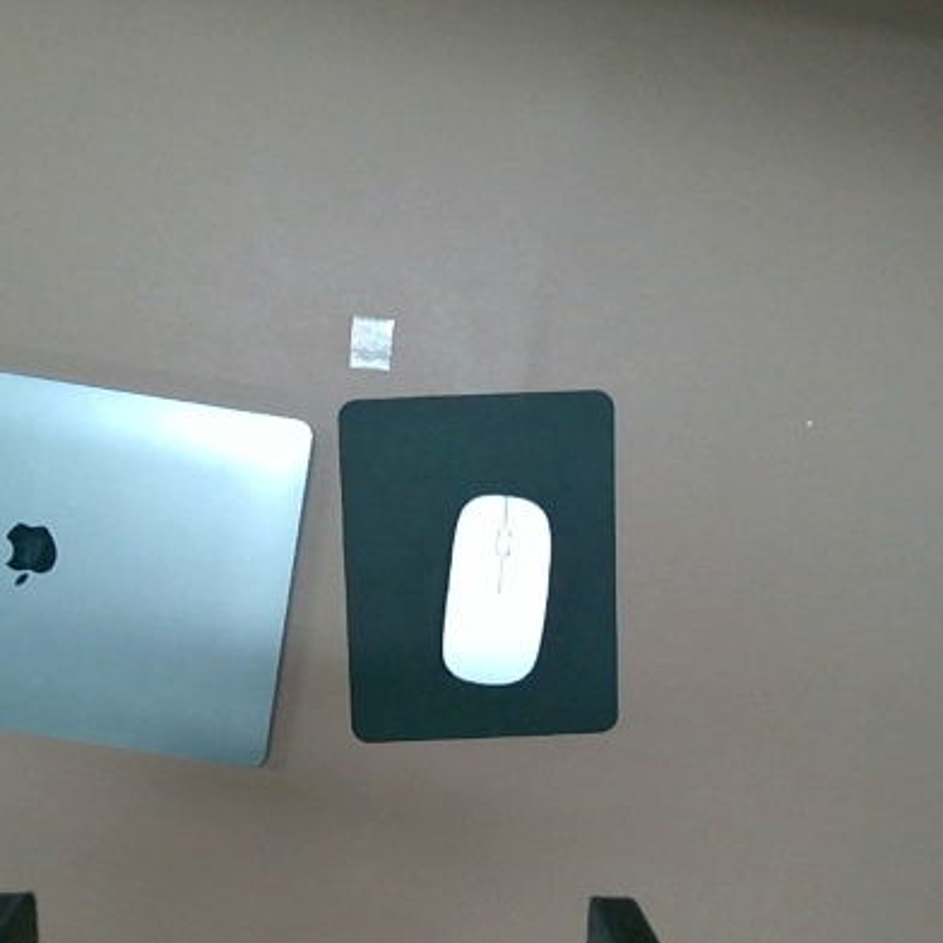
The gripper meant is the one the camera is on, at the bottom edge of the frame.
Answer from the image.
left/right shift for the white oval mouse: right by 3.4 inches
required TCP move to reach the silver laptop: left by 7.2 inches, up by 1.3 inches, forward by 15.3 inches
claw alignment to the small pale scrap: right by 0.3 inches, up by 6.5 inches
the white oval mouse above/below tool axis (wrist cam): up by 1.5 inches
